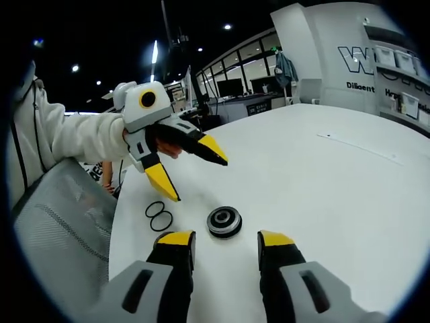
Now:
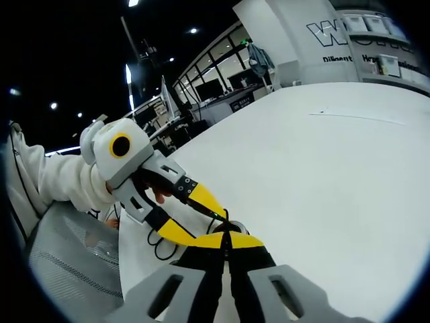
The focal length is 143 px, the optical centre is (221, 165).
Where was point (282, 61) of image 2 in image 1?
[306, 77]
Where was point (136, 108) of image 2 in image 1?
hidden
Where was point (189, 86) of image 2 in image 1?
[211, 79]
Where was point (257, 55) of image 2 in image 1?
[284, 65]
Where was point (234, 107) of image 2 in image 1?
[250, 110]
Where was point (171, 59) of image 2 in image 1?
[200, 49]
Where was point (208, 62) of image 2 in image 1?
[235, 61]
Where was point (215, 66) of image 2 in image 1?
[241, 65]
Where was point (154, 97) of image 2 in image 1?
[174, 81]
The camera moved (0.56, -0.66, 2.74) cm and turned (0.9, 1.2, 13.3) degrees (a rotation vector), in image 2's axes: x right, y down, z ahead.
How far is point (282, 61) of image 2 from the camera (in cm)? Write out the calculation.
Same point in image 1: (306, 77)
Lens distortion: too large to triangulate
Depth ≈ 169.8 cm
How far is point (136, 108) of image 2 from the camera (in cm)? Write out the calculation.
Same point in image 1: hidden, so can't triangulate
Depth ≈ 455.2 cm
